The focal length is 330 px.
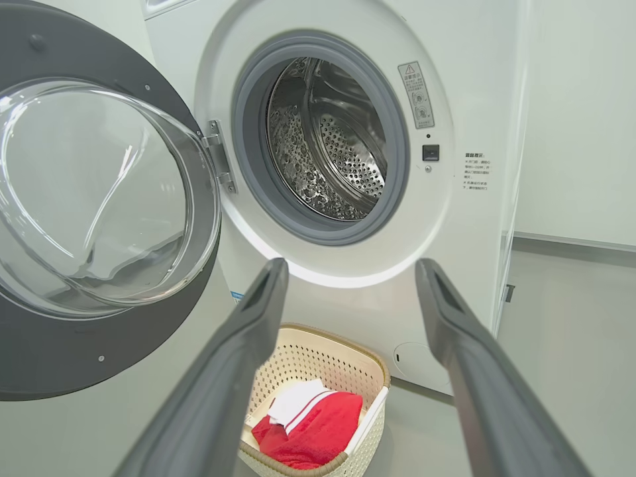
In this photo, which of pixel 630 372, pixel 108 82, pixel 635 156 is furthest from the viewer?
pixel 635 156

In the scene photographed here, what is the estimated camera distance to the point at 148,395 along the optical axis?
749 mm

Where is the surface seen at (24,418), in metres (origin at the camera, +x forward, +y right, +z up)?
(0.739, -0.694, -0.423)

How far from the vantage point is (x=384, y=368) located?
0.512 meters

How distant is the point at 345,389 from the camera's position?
62.2cm

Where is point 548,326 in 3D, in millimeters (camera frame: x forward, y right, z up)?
(721, 550, -211)

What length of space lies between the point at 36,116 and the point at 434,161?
0.468 metres

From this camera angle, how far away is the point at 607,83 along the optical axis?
2.364 ft

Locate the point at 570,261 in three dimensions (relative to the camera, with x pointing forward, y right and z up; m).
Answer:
(0.945, 0.784, -0.069)

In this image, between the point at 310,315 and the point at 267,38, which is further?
the point at 310,315

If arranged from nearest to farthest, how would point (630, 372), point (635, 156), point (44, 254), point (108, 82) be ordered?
1. point (44, 254)
2. point (108, 82)
3. point (630, 372)
4. point (635, 156)

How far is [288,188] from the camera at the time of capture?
0.640m

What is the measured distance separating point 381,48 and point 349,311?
430 mm

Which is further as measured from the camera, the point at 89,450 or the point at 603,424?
the point at 89,450

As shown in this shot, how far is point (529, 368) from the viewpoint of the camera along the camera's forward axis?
2.062ft

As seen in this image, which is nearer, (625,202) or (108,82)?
(108,82)

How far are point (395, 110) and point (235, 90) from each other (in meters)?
0.285

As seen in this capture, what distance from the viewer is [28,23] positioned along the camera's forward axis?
14.61 inches

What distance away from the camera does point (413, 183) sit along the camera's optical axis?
0.471 m

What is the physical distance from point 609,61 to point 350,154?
66.7 cm

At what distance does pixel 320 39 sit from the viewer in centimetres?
45.2

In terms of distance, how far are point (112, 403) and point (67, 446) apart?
0.112 metres

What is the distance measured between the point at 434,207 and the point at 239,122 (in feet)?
1.196
